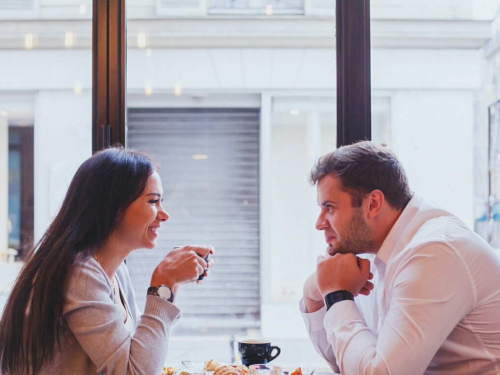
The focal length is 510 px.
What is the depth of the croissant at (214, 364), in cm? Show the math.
Edge pixels: (204, 365), (222, 364)
Real size ≈ 5.9 cm
Size in the image = sqrt((222 - 204)^2 + (365 - 364)^2) = 18 px
Depth = focal length * real size / size in the image = 510 * 5.9 / 18 = 167.2 cm
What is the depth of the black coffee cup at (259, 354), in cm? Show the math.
Edge pixels: (239, 356), (280, 348)
Real size ≈ 13.1 cm
Size in the image = sqrt((280 - 239)^2 + (356 - 348)^2) = 42 px
Depth = focal length * real size / size in the image = 510 * 13.1 / 42 = 159.1 cm
